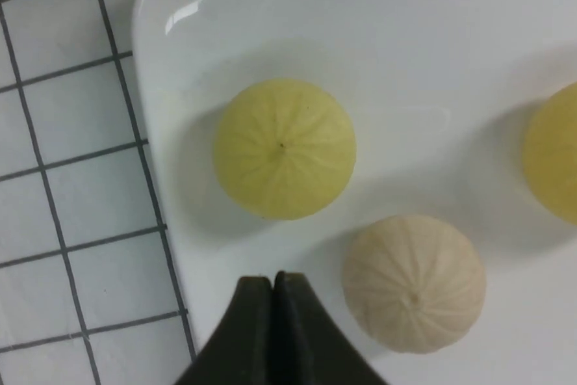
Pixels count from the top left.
Report the depth value at the yellow bun at pixel (284,148). (in cm)

20.5 cm

With the gripper opened to 2.9 cm, will the beige bun at pixel (414,282) fit between the fingers?

No

How far is the beige bun at pixel (414,282) from me, looking through this camera? (in cm)

20.0 cm

So how far is the yellow bun at pixel (284,148) from the beige bun at pixel (414,282)? (in cm)

6.3 cm

